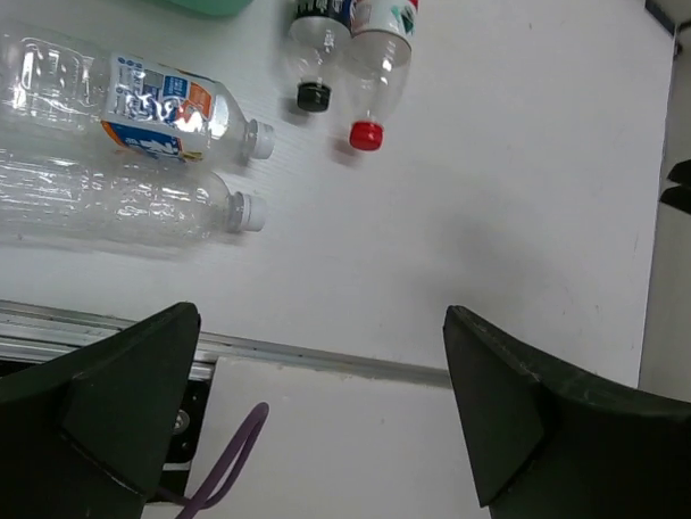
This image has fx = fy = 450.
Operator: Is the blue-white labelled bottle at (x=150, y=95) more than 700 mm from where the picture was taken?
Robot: No
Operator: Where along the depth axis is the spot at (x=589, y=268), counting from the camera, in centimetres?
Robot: Its depth is about 68.9 cm.
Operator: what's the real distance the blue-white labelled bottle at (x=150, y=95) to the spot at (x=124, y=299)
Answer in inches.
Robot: I get 6.3 in.
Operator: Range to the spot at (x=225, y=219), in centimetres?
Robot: I'd say 35.3 cm.
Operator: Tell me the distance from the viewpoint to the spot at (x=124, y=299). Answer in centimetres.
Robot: Looks like 35.3 cm.
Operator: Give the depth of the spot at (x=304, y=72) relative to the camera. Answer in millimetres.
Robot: Close to 413 mm.
